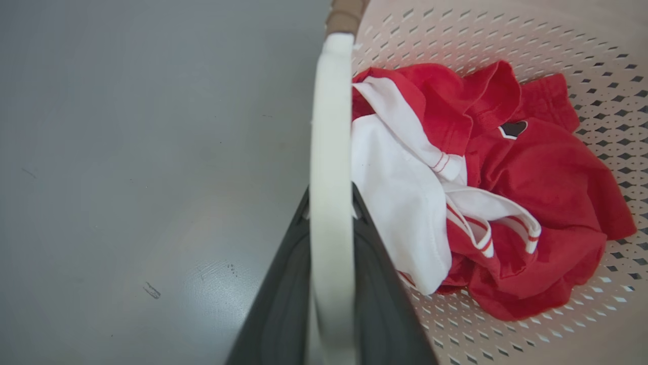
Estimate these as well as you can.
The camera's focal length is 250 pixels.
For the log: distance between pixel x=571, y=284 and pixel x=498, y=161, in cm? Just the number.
11.3
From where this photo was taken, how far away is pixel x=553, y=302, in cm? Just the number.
17.9
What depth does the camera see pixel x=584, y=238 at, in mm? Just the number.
175
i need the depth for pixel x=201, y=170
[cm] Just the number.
22.2
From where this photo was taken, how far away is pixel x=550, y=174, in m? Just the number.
0.200
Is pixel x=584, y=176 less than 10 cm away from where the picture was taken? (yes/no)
No.
